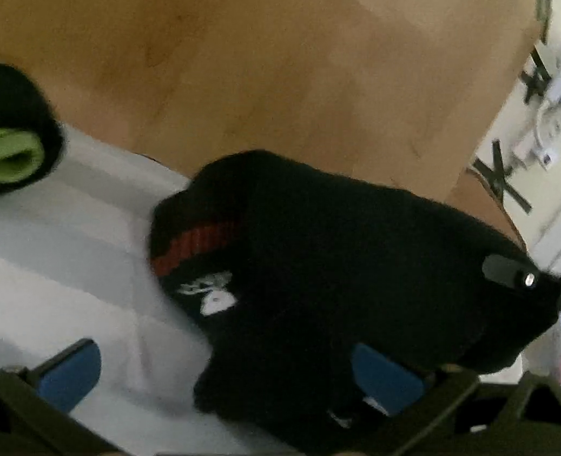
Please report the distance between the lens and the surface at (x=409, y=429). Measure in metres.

0.070 m

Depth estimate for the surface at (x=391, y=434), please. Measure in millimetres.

69 mm

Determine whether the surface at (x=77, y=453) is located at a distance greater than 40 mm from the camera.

yes

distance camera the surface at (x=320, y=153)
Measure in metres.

0.547 m

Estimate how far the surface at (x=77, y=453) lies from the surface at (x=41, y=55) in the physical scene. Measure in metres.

0.464 m

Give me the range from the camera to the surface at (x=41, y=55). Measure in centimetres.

37.6 cm

